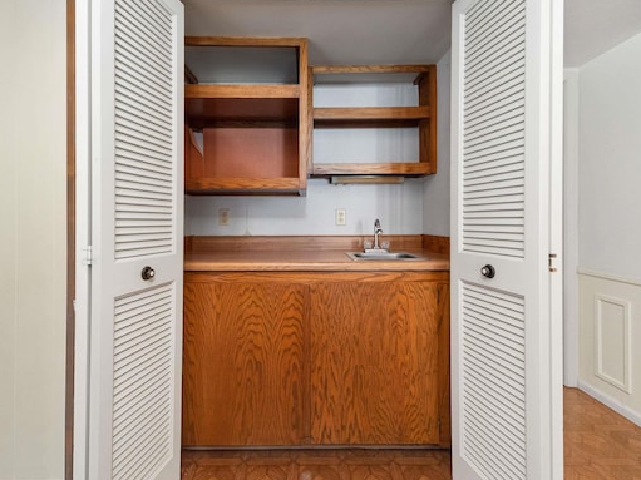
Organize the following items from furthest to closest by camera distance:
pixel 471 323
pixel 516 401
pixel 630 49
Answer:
pixel 630 49 → pixel 471 323 → pixel 516 401

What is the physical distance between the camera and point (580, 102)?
2457 millimetres

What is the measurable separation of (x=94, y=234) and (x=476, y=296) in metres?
1.34

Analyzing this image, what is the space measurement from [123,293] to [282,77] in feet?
5.87

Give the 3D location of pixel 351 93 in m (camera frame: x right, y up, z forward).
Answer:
(0.20, 0.96, 2.47)

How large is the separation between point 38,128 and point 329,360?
5.16 ft

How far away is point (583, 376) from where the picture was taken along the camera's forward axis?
2489mm

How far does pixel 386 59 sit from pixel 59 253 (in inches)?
78.1

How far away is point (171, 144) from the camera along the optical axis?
4.88 feet

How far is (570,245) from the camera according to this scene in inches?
99.3

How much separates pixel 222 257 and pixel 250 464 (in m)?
0.99

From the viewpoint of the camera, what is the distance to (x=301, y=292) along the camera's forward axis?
1774 millimetres

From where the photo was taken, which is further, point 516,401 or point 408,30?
point 408,30

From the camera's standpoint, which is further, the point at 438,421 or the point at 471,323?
the point at 438,421

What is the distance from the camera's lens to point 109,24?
44.6 inches

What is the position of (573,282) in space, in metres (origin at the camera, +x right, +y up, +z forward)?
(1.65, -0.28, 2.51)

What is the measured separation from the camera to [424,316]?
70.4 inches

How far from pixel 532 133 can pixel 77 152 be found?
4.51 feet

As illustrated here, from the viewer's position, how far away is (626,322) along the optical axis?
2157mm

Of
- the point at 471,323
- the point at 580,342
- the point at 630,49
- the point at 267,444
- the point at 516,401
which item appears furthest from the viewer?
the point at 580,342

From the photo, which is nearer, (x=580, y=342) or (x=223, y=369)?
(x=223, y=369)

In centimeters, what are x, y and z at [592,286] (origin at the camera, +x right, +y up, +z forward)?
(169, -29, 239)

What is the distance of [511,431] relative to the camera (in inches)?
50.9
